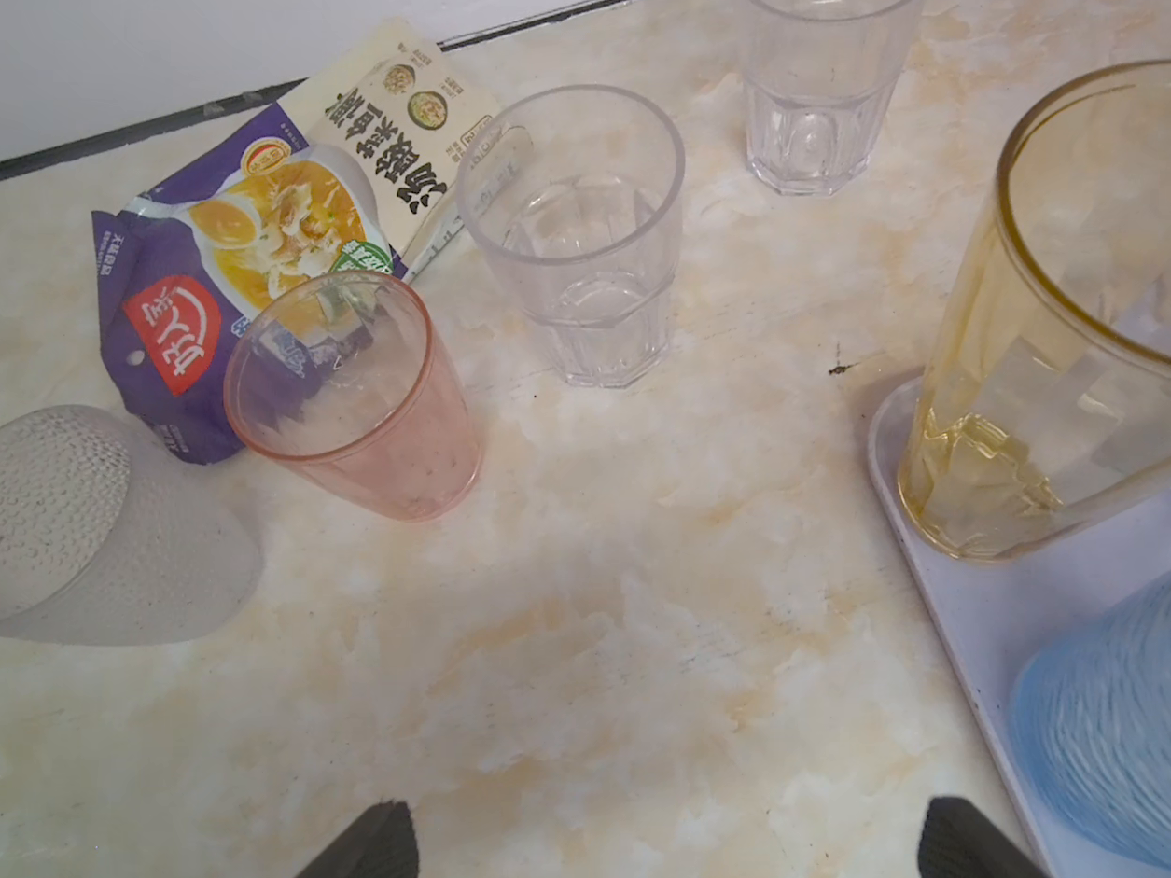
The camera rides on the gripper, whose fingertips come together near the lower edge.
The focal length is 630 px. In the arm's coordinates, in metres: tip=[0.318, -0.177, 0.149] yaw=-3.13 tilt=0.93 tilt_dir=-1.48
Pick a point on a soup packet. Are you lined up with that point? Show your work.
Soup packet: pixel (317, 193)
Spot straight below the gripper: (697, 827)
Error right in the picture: about -0.191 m
Error up in the picture: about 0.283 m
Picture right, in the arm's axes = (cos(yaw), sin(yaw)) = (cos(-3.13), sin(-3.13)) = (-1.000, -0.012)
Picture up, in the arm's axes = (-sin(yaw), cos(yaw)) = (0.012, -1.000)
Move = error right * picture right + error up * picture up = -0.191 * (-1.000, -0.012) + 0.283 * (0.012, -1.000) = (0.194, -0.281) m
Target = tip + move = (0.318, -0.177) + (0.194, -0.281) = (0.512, -0.458) m
Distance to move = sqrt(0.194^2 + (-0.281)^2) = 0.341 m
Lined up (within 0.02 m)? 0.341 >= 0.02, so no
